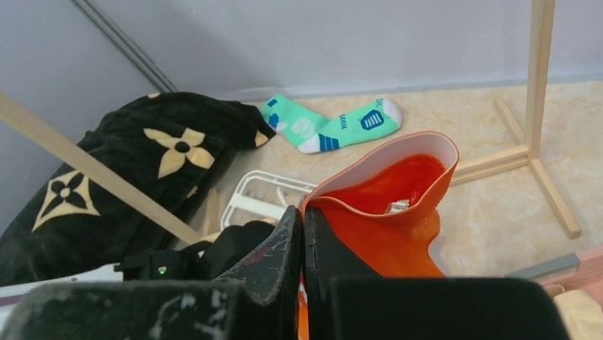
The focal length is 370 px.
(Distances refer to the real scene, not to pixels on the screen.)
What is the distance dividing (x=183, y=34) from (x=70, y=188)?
17.09 inches

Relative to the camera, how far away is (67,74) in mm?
845

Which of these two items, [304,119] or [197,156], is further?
[304,119]

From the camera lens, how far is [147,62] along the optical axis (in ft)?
3.298

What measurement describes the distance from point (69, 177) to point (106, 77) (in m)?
0.335

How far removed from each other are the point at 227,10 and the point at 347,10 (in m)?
0.266

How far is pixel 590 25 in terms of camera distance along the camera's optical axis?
54.6 centimetres

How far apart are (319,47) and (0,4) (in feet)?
2.102

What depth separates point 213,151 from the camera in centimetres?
75.1

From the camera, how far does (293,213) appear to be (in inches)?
5.15

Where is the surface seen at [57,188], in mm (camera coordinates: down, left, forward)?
(34, 455, 694)

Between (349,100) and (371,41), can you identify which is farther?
(349,100)

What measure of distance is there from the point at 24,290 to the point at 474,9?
70.5 cm

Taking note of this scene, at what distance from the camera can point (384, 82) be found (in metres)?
0.784

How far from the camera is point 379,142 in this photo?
0.704 m

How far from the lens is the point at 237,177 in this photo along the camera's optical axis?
2.674ft

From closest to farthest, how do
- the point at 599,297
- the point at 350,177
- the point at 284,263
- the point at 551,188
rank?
the point at 284,263 < the point at 350,177 < the point at 599,297 < the point at 551,188

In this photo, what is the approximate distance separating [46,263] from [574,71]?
0.949m

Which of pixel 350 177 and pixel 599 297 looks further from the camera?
pixel 599 297

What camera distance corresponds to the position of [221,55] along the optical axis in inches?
35.43

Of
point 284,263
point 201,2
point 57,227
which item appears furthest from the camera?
point 201,2

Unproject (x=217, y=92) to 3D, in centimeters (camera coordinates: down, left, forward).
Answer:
(-22.2, 23.9, 104.1)

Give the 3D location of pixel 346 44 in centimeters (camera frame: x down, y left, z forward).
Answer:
(-26.0, -9.2, 74.3)
